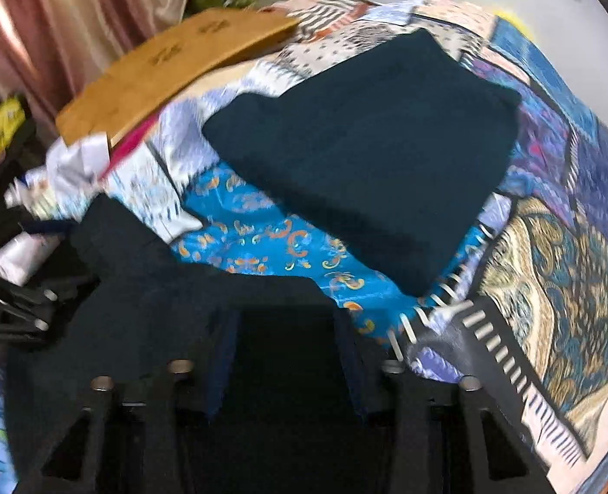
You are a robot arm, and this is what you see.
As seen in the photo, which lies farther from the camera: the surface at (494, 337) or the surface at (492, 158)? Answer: the surface at (492, 158)
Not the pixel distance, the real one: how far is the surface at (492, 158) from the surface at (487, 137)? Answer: 3.1 cm
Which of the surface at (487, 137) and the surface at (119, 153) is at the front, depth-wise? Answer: the surface at (487, 137)
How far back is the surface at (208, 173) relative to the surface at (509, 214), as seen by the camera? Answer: 7.3 cm
